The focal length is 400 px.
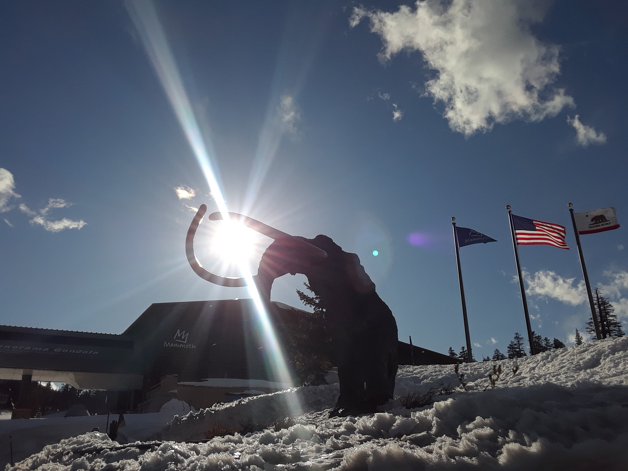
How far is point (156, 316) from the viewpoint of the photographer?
3262 centimetres

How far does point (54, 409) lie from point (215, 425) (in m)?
46.2

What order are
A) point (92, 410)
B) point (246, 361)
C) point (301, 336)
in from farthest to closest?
point (92, 410)
point (246, 361)
point (301, 336)

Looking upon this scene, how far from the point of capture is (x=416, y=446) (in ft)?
9.48

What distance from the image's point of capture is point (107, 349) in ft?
98.3

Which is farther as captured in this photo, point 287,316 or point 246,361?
point 246,361

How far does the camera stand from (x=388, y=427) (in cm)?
351

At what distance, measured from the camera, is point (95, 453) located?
14.0 ft

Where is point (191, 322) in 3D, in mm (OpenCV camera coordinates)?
(-9672, 6881, 31234)

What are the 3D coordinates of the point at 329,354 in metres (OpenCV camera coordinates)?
(0.72, 5.59, 18.58)

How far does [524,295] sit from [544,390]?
16.4 m

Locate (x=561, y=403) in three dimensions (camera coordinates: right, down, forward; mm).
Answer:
(1915, 1297, 3057)

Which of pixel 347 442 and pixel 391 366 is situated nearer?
pixel 347 442

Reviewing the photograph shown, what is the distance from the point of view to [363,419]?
400cm

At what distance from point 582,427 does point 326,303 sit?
16.0 ft

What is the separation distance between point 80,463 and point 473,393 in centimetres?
405

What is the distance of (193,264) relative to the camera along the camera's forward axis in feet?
20.0

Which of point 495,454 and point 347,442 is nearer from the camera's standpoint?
point 495,454

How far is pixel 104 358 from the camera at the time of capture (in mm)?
29062

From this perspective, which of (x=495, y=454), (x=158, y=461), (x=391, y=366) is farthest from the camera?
(x=391, y=366)

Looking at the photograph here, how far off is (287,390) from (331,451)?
29.0 ft

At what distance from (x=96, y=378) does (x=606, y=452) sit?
3322 cm

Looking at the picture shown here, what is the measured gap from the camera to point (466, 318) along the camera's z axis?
59.6 ft
